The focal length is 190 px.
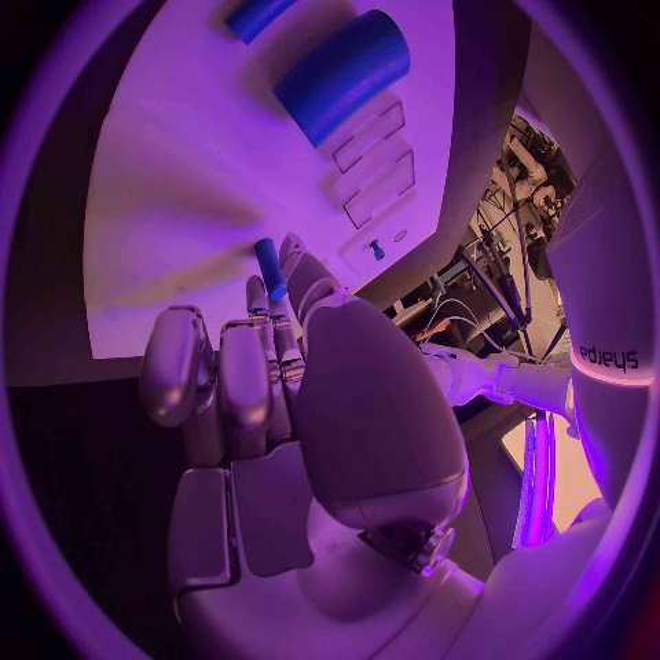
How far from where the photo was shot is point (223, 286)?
168 millimetres

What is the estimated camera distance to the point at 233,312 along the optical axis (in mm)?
213

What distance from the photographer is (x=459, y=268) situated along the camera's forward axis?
1178 mm

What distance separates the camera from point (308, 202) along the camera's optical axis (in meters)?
0.139

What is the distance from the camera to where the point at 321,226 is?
169mm

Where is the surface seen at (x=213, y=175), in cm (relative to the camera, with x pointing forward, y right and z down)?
(8.3, -6.6, -7.3)

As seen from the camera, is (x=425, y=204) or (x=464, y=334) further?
(x=464, y=334)

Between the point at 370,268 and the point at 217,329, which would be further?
the point at 370,268

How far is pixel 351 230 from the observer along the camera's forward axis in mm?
194

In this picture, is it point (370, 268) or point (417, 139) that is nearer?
point (417, 139)

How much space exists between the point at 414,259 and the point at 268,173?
0.377 metres

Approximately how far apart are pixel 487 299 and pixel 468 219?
1296 millimetres

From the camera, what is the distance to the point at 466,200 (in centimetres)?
25.3

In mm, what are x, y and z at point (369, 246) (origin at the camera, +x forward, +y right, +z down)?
(234, 59, -89)

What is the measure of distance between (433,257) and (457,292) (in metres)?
1.269

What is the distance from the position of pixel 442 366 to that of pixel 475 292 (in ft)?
4.735

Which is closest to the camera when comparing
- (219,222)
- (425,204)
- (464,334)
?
(219,222)

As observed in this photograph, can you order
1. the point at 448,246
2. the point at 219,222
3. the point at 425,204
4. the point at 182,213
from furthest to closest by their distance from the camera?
1. the point at 448,246
2. the point at 425,204
3. the point at 219,222
4. the point at 182,213

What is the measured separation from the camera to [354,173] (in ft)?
0.389

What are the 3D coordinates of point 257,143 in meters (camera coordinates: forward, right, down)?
(0.082, -0.039, -0.086)

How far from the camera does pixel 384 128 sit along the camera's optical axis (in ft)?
0.309

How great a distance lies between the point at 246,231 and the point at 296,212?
4.2 centimetres

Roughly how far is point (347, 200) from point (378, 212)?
2.81 inches
